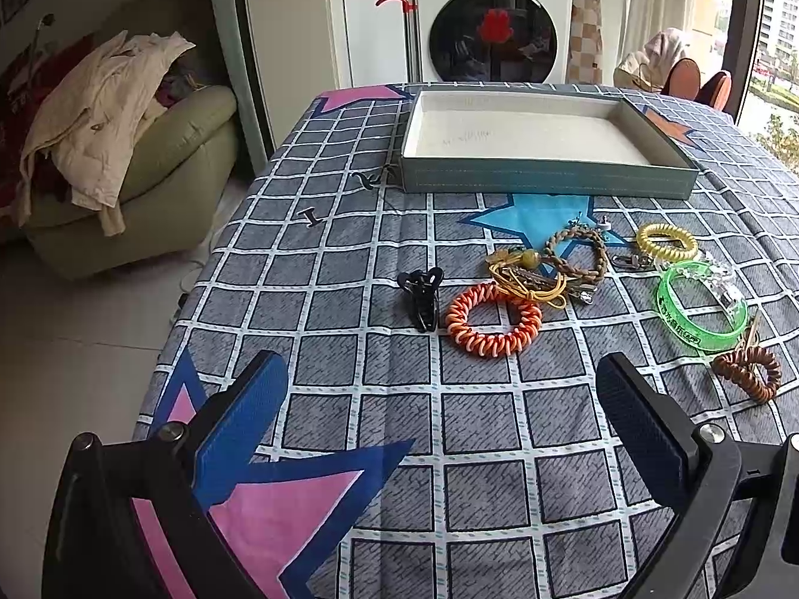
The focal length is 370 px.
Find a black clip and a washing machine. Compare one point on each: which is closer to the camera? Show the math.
Black clip: pixel (420, 285), depth ≈ 21.7 cm
Washing machine: pixel (493, 5), depth ≈ 113.2 cm
Depths: 21.7 < 113.2
Closer to the camera: black clip
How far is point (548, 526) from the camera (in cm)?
12.6
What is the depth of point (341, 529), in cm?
12.7
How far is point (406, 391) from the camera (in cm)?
18.3
